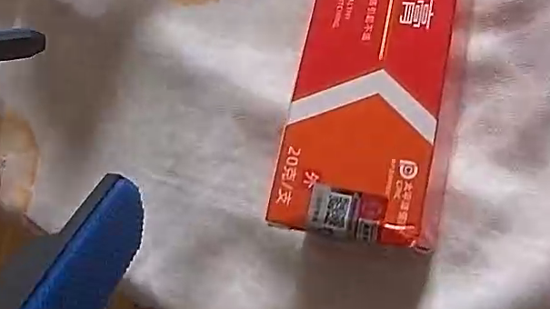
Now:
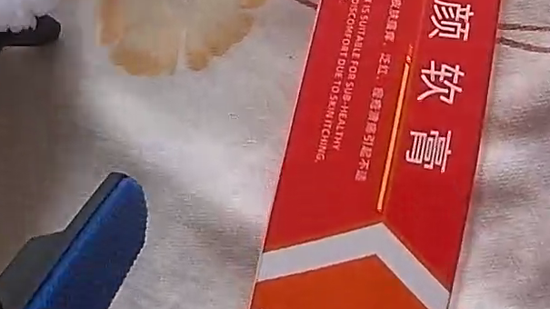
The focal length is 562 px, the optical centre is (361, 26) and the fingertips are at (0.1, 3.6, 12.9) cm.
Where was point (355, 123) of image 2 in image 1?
[361, 0]
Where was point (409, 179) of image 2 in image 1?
[402, 35]
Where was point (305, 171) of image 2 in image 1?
[322, 40]
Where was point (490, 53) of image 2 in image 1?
out of view
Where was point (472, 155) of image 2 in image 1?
[449, 23]
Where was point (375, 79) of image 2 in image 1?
out of view
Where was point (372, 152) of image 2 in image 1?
[374, 18]
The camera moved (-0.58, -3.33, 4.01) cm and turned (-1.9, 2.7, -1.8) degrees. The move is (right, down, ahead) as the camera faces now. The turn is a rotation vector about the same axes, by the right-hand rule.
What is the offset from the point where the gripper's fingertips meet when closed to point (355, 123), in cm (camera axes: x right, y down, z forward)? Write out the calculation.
Same point in image 1: (361, 0)
Lens distortion: small
Without the rotation = (361, 0) rotated by (1.9, -2.7, 1.8) degrees = (336, -19)
Parallax in y = -19 - 123 = -142 px
Pixels from centre = -19 - 26 = -45 px
Depth = (focal length * move down - pixels from centre * move ahead) / parallax = (562 * (-3.33) - (-45) * 4.01) / (-142) = (-1871.46 - (-180.45)) / (-142) = -1691.01 / (-142) = 11.9 cm
Right of the camera = (x - centre x) * depth / focal length = (355 - 361) * 11.9 / 562 = -0.1 cm
Down from the camera = (y - centre y) * depth / focal length = (123 - 26) * 11.9 / 562 = 2.1 cm
Offset = (right, down, depth) - fingertips = (-0.1, 2.1, 11.9) - (0.1, 3.6, 12.9) = (-0.2, -1.5, -1.0) cm
If I closed now, would that point be between the fingertips? maybe
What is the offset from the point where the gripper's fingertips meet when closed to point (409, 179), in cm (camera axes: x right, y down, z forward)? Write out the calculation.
Same point in image 1: (402, 35)
Lens distortion: small
Without the rotation = (402, 35) rotated by (1.9, -2.7, 1.8) degrees = (375, 17)
Parallax in y = 17 - 179 = -162 px
Pixels from centre = 17 - 26 = -9 px
Depth = (focal length * move down - pixels from centre * move ahead) / parallax = (562 * (-3.33) - (-9) * 4.01) / (-162) = (-1871.46 - (-36.09)) / (-162) = -1835.37 / (-162) = 11.3 cm
Right of the camera = (x - centre x) * depth / focal length = (409 - 361) * 11.3 / 562 = 1.0 cm
Down from the camera = (y - centre y) * depth / focal length = (179 - 26) * 11.3 / 562 = 3.1 cm
Offset = (right, down, depth) - fingertips = (1.0, 3.1, 11.3) - (0.1, 3.6, 12.9) = (0.9, -0.5, -1.6) cm
If I closed now, would that point be between the fingertips? yes
